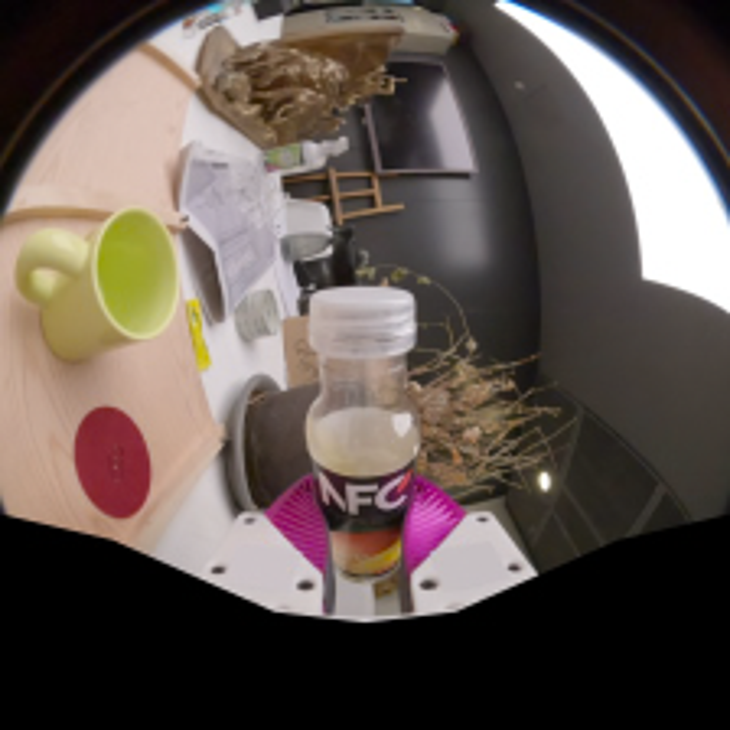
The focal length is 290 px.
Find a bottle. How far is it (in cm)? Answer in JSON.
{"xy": [363, 435], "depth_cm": 9.5}
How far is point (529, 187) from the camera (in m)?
2.026
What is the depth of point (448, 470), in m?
0.415
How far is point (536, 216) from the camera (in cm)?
210.7
